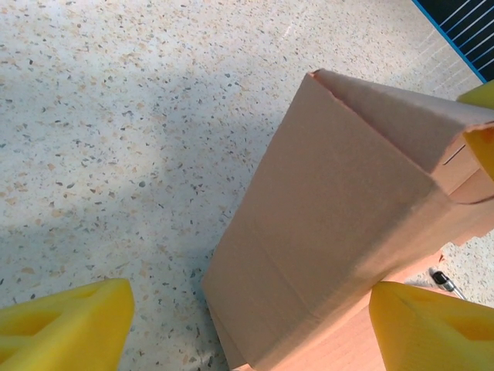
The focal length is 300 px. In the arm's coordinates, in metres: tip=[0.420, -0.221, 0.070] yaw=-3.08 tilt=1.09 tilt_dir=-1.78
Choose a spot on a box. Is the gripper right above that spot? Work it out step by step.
Box: at (366, 183)
Where the gripper would land: (194, 318)
Gap right in the image: about 0.005 m
Gap up in the image: about 0.016 m
Image right, in the arm's axes = (cos(yaw), sin(yaw)) = (cos(-3.08), sin(-3.08)) = (-0.998, -0.062)
Image up, in the arm's axes = (-sin(yaw), cos(yaw)) = (0.062, -0.998)
Move = gap right * image right + gap up * image up = 0.005 * (-0.998, -0.062) + 0.016 * (0.062, -0.998) = (-0.004, -0.016) m
New position = tip + move = (0.420, -0.221) + (-0.004, -0.016) = (0.416, -0.237) m
Length of the move = sqrt((-0.004)^2 + (-0.016)^2) = 0.016 m
Lined up (within 0.02 m)? 0.016 < 0.02, so yes
